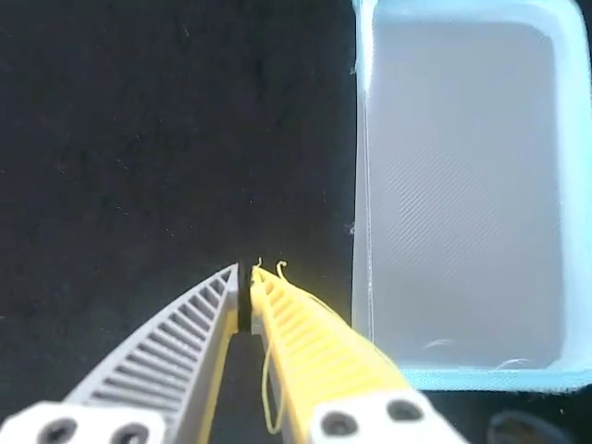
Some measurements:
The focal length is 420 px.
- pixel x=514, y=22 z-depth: 25.0 centimeters
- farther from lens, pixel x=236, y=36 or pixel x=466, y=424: pixel x=236, y=36
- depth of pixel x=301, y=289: 23.6 centimeters
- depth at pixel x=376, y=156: 24.5 centimeters
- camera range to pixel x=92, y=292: 24.6 centimeters
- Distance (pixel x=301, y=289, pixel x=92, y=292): 12.2 centimeters
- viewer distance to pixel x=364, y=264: 23.6 centimeters
